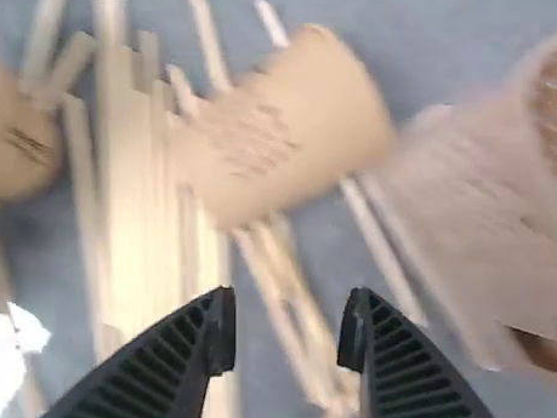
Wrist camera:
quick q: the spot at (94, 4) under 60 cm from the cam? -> yep
